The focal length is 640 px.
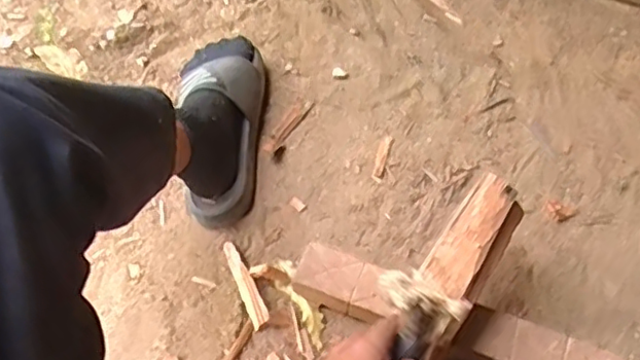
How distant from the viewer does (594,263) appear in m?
0.73

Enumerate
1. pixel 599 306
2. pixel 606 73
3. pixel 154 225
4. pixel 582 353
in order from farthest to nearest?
pixel 606 73
pixel 154 225
pixel 599 306
pixel 582 353

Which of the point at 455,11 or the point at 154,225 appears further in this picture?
the point at 455,11

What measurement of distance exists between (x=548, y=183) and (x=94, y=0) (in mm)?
719

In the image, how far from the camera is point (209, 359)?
26.52 inches

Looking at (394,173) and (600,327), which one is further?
(394,173)

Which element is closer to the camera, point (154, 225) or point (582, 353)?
point (582, 353)

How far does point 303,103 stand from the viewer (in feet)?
2.80

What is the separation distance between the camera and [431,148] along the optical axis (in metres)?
0.81

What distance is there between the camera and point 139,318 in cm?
70.6

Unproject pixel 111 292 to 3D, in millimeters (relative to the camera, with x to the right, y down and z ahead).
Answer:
(-238, 128, 728)

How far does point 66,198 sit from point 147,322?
376mm

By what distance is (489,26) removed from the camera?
932 mm

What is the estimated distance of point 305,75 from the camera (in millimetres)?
880

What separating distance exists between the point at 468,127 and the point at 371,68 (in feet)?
0.51

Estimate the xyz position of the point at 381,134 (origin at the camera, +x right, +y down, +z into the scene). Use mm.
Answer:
(79, -59, 822)

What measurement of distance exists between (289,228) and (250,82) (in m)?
0.19

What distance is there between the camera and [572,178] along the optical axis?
79.1cm

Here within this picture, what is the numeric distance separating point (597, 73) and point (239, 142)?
503 millimetres

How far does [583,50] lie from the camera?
0.91 m

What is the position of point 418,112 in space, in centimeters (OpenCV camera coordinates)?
(12.9, -8.8, 83.8)

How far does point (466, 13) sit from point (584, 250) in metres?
0.40

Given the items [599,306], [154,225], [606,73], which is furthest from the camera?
[606,73]
